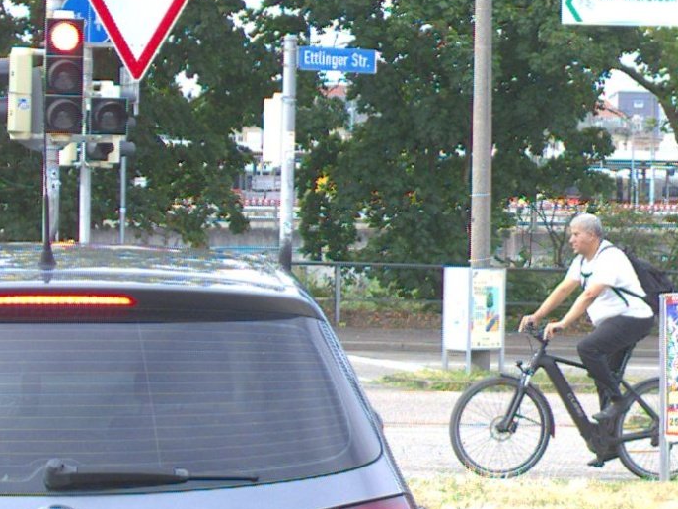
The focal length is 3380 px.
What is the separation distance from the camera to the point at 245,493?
26.4ft

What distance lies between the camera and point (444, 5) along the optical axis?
46.4 m

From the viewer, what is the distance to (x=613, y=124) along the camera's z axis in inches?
1883

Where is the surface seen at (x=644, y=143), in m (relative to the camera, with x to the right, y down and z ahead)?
(4.45, -1.60, 49.12)

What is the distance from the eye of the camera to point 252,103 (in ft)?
166

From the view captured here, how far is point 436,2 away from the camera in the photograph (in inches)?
1836

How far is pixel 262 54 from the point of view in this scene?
4804 centimetres

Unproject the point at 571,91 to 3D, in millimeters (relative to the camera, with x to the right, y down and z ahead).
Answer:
(3289, -2284, 47752)

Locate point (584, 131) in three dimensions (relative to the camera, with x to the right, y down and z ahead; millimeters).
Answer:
(3469, -1711, 47727)

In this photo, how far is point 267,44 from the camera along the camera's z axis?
4816 centimetres

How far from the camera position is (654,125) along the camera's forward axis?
50.7 meters

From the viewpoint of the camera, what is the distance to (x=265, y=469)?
811cm
